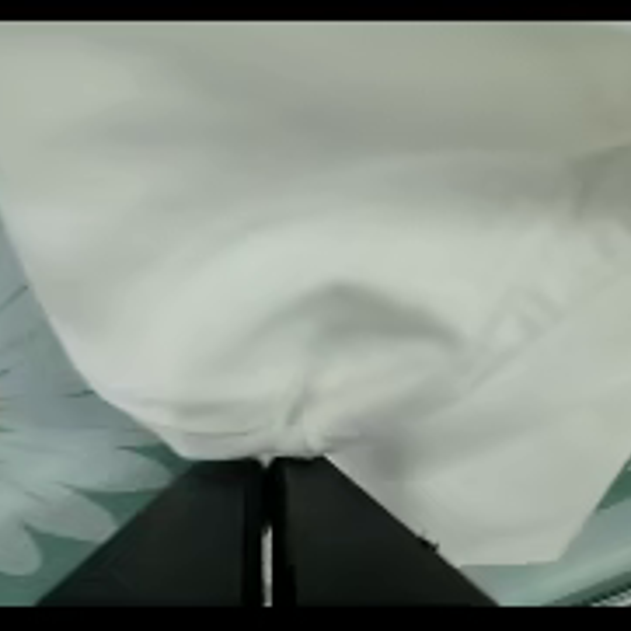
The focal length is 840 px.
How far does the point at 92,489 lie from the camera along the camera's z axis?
174 millimetres

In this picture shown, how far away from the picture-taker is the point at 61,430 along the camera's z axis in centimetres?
15.9

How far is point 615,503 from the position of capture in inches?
9.46

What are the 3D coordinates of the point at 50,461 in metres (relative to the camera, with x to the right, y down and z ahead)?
(-0.053, 0.029, 0.165)

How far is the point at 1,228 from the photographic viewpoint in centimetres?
12.6

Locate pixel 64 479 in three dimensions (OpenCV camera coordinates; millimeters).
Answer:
(-52, 34, 169)

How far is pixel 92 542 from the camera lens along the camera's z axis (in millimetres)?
187

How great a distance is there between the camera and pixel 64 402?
154mm

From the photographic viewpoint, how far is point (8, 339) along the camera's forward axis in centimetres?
14.1

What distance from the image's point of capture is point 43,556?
185 millimetres

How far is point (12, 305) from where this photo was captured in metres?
0.136

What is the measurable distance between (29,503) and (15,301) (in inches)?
2.21

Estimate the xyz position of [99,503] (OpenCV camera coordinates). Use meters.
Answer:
(-0.047, 0.041, 0.178)
